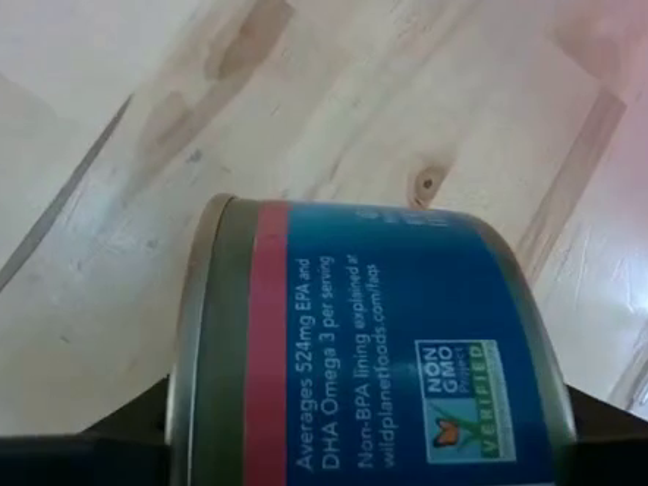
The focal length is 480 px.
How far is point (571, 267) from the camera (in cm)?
15.6
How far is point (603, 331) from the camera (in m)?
0.157
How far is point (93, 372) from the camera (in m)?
0.122
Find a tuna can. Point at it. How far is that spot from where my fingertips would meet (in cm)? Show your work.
Where the fingertips would meet: pixel (348, 340), depth ≈ 10.9 cm
Tuna can: pixel (368, 395), depth ≈ 5.5 cm
Forward = object depth - fingertip depth = 5.5 - 10.9 = -5.4 cm
Right of the fingertips ≈ -0.3 cm
Down from the fingertips ≈ -0.3 cm
Straight-line distance = √(forward² + right² + down²) = √((-5.4)² + (-0.3)² + (-0.3)²) = 5.4 cm
